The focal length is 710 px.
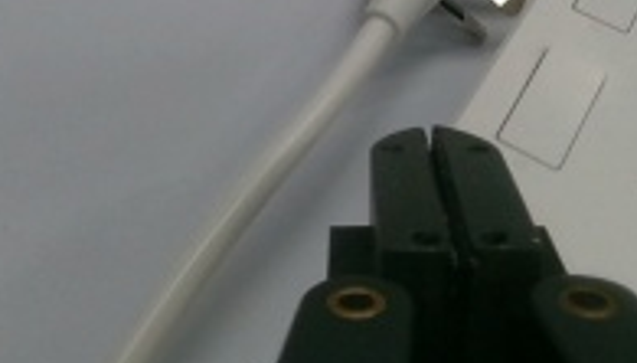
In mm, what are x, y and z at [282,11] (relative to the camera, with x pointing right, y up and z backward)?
(-9, 45, -186)

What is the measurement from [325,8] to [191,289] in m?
0.093

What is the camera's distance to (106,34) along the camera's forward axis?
0.178m

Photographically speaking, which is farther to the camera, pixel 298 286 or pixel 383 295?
pixel 298 286

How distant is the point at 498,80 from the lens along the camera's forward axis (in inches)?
5.75

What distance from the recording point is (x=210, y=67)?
0.175m

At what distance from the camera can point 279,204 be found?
15.7 cm

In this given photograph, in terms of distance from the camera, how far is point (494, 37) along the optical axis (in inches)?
7.32

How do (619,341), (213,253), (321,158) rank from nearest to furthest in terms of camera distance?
(619,341) → (213,253) → (321,158)

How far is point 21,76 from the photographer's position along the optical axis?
6.69 inches

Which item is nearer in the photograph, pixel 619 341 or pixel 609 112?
pixel 619 341

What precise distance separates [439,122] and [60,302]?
93mm

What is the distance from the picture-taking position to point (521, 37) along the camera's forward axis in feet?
0.502

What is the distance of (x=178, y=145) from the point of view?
0.533ft

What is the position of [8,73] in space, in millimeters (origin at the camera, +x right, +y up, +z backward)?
(-73, 26, -170)

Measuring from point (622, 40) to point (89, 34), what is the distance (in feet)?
0.418

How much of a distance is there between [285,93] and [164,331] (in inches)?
2.74

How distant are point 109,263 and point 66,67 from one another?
54 millimetres

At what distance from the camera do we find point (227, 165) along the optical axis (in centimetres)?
16.1

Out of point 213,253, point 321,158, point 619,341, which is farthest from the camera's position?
point 321,158

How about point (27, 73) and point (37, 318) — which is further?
point (27, 73)

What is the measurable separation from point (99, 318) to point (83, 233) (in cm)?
1.9

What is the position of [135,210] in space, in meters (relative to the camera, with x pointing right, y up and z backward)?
(-0.039, -0.006, -0.153)
